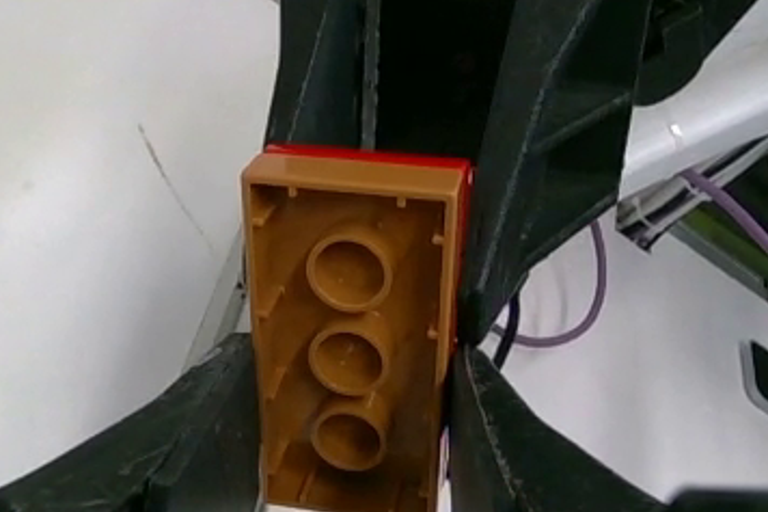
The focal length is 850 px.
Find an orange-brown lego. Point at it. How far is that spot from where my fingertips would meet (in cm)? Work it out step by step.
Where the fingertips would meet: pixel (353, 364), depth ≈ 14.9 cm
Orange-brown lego: pixel (352, 238), depth ≈ 12.5 cm
Forward = object depth - fingertip depth = 12.5 - 14.9 = -2.4 cm
Right of the fingertips ≈ 0.1 cm
Down from the fingertips ≈ -2.1 cm
Distance = √(forward² + right² + down²) = √((-2.4)² + 0.1² + (-2.1)²) = 3.2 cm
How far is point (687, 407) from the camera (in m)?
0.716
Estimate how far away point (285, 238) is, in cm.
13.1
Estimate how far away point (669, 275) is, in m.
0.829
